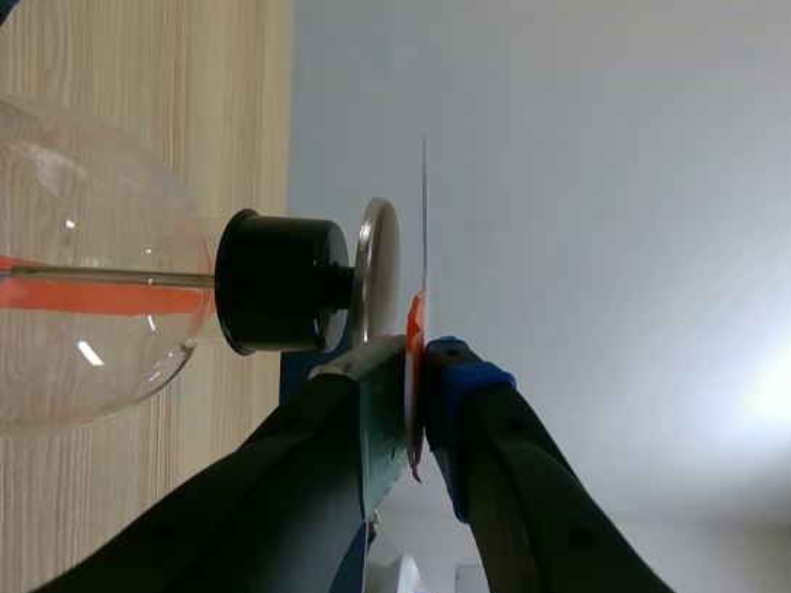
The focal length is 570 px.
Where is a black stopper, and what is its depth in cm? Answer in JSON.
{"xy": [285, 271], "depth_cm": 13.9}
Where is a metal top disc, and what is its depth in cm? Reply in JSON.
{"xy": [369, 264], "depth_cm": 13.7}
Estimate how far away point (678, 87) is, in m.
0.975
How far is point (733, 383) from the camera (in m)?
1.724
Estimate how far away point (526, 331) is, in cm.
154.7
